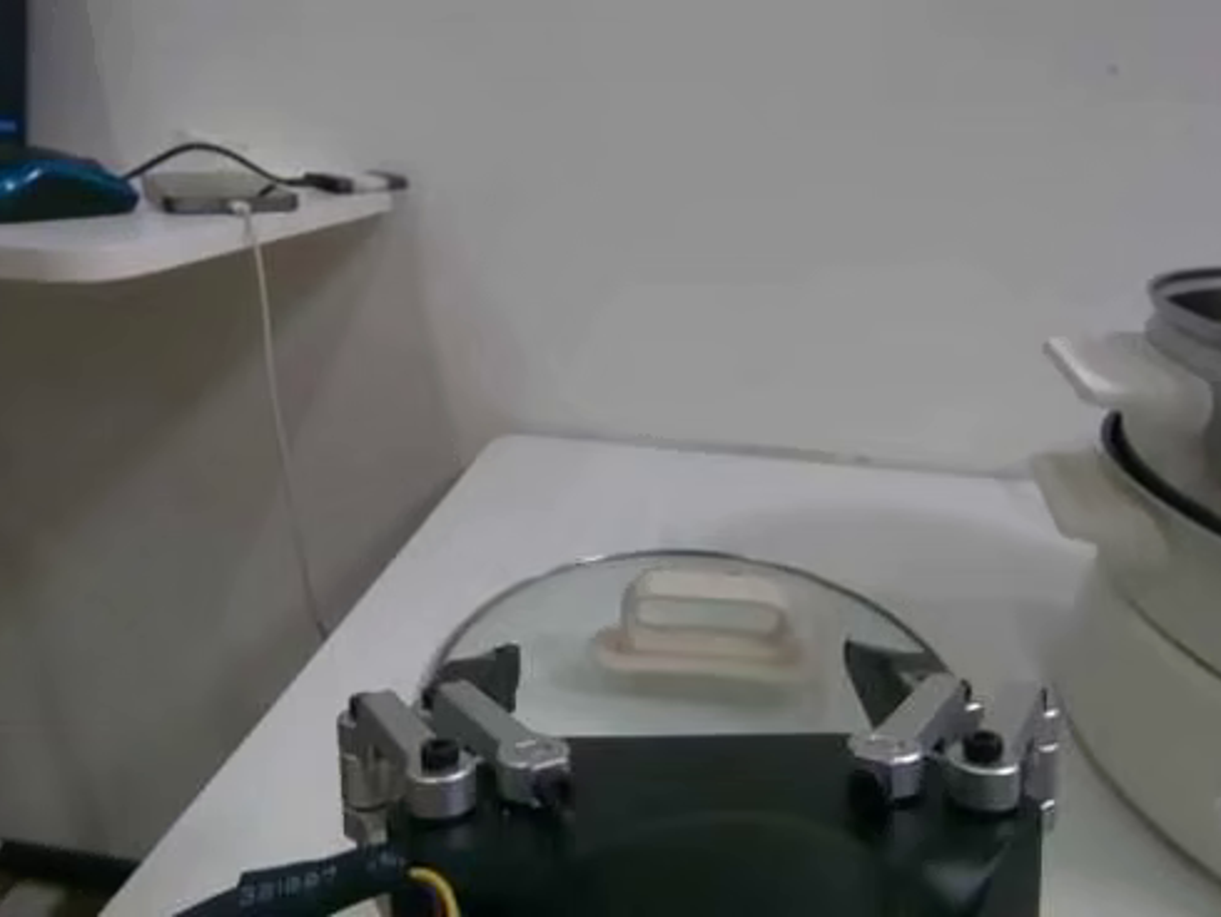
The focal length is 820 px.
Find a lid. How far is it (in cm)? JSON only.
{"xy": [676, 641], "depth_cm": 41.4}
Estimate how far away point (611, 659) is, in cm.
41.2
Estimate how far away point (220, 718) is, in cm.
96.2
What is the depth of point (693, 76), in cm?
63.1
